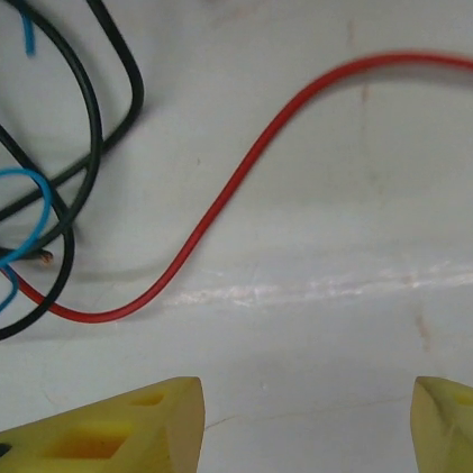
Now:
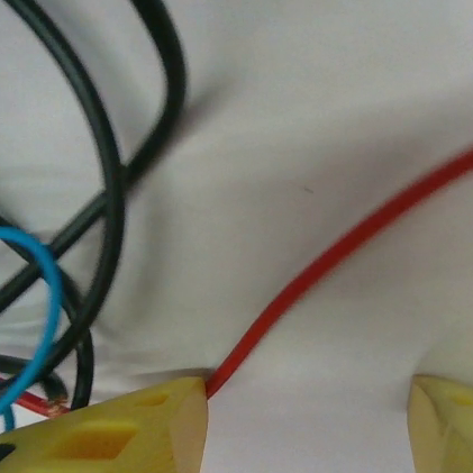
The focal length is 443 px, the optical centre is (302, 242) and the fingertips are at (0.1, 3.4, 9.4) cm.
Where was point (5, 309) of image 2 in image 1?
[12, 214]
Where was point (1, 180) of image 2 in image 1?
[33, 142]
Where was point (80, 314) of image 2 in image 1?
[65, 216]
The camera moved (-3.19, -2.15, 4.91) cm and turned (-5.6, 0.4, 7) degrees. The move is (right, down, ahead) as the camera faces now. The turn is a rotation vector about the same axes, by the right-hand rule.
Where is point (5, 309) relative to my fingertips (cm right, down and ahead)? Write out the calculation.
In image 1: (12, 214)
Lens distortion: small
Corrected for the turn = (12, 214) rotated by (5.6, -0.4, -7) degrees = (2, 206)
Shift in y = 206 - 309 = -103 px
Pixels from centre = 206 - 242 = -36 px
Depth = (focal length * move down - pixels from centre * move ahead) / shift = (443 * (-2.15) - (-36) * 4.91) / (-103) = (-952.45 - (-176.76)) / (-103) = -775.69 / (-103) = 7.5 cm
Right of the camera = (x - centre x) * depth / focal length = (5 - 302) * 7.5 / 443 = -5.0 cm
Down from the camera = (y - centre y) * depth / focal length = (309 - 242) * 7.5 / 443 = 1.1 cm
From the fingertips = (right, down, depth) - fingertips = (-5.0, 1.1, 7.5) - (0.1, 3.4, 9.4) = (-5.1, -2.3, -1.9) cm
Would closing now pinch that exact spot? no
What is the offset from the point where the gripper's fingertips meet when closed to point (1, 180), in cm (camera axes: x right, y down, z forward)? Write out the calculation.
In image 1: (33, 142)
Lens distortion: small
Corrected for the turn = (33, 142) rotated by (5.6, -0.4, -7) degrees = (9, 130)
Shift in y = 130 - 180 = -50 px
Pixels from centre = 130 - 242 = -112 px
Depth = (focal length * move down - pixels from centre * move ahead) / shift = (443 * (-2.15) - (-112) * 4.91) / (-50) = (-952.45 - (-549.92)) / (-50) = -402.53 / (-50) = 8.1 cm
Right of the camera = (x - centre x) * depth / focal length = (1 - 302) * 8.1 / 443 = -5.5 cm
Down from the camera = (y - centre y) * depth / focal length = (180 - 242) * 8.1 / 443 = -1.1 cm
From the fingertips = (right, down, depth) - fingertips = (-5.5, -1.1, 8.1) - (0.1, 3.4, 9.4) = (-5.6, -4.5, -1.3) cm
Would closing now pinch that exact spot? no
